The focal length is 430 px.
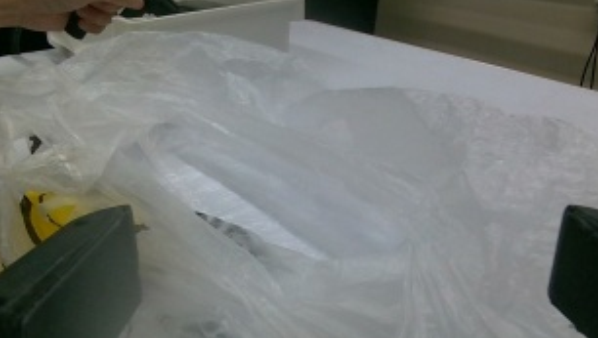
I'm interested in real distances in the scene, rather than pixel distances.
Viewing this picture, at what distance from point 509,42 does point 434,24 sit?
287 mm

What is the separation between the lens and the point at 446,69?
1.610ft

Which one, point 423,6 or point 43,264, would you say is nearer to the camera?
point 43,264

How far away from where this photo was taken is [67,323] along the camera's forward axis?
63 mm

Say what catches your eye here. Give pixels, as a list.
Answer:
- bag (331, 153)
- bin (231, 6)

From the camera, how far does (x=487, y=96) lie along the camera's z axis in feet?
1.367

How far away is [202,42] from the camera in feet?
1.048

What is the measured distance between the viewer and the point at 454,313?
0.189 metres

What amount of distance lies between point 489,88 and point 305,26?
0.338 metres

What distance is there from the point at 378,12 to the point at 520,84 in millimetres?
1465

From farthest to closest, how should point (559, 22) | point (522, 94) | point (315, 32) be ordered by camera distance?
point (559, 22)
point (315, 32)
point (522, 94)

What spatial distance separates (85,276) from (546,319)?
197 millimetres

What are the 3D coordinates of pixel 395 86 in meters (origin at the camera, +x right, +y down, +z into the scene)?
(0.101, -0.085, 0.446)

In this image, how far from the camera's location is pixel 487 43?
1526mm

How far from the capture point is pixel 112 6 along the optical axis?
18.05 inches

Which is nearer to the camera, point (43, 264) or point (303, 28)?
point (43, 264)

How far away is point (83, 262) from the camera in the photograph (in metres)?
0.067

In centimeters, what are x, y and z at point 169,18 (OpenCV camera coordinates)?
(-11.1, -12.8, 37.1)
